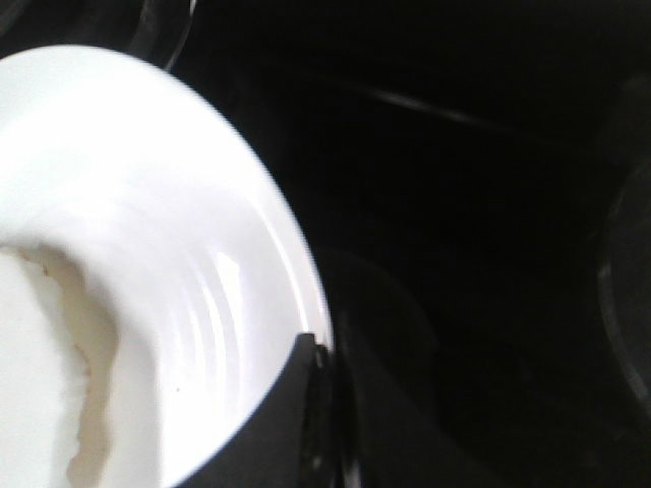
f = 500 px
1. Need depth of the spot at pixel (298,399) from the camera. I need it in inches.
3.3 in
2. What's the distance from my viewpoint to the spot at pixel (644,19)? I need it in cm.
23.1 cm
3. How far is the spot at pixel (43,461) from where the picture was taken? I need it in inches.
6.0 in
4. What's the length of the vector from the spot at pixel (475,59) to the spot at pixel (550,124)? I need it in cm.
4.9 cm
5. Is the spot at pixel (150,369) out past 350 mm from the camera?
no
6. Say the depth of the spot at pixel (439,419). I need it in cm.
21.1 cm
